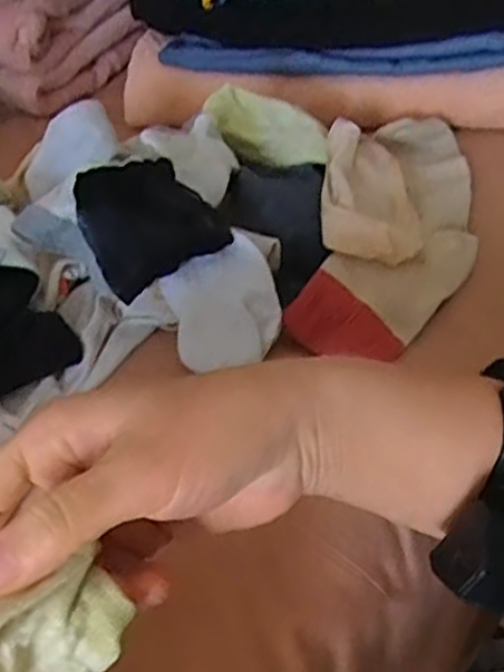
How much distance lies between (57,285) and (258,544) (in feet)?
0.59

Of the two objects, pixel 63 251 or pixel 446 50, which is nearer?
pixel 63 251

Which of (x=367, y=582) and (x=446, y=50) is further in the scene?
(x=446, y=50)

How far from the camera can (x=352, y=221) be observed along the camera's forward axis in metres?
0.42

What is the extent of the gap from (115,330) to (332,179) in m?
0.15

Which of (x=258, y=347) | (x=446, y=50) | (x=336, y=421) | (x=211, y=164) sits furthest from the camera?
(x=446, y=50)

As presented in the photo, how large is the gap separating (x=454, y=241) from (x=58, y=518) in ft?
1.00

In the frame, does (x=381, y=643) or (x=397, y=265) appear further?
(x=397, y=265)

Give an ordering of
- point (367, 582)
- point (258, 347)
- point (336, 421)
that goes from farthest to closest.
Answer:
point (258, 347) > point (367, 582) > point (336, 421)

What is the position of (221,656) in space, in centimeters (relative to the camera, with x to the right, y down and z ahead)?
(-1.3, 13.2, 29.9)

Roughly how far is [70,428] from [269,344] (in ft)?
0.51

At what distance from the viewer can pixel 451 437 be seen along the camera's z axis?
274mm

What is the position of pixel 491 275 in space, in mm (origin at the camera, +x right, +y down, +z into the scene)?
(146, -36, 447)

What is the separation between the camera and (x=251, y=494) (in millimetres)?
270

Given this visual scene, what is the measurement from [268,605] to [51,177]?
27.3cm

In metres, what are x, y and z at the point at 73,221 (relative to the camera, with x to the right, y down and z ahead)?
(-0.093, -0.059, 0.394)

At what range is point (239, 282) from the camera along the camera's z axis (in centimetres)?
38.8

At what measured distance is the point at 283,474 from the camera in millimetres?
268

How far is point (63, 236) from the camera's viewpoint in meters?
0.40

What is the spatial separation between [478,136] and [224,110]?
0.621 ft

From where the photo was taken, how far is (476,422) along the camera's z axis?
27.6 cm

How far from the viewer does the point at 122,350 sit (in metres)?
0.41

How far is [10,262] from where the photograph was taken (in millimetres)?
394
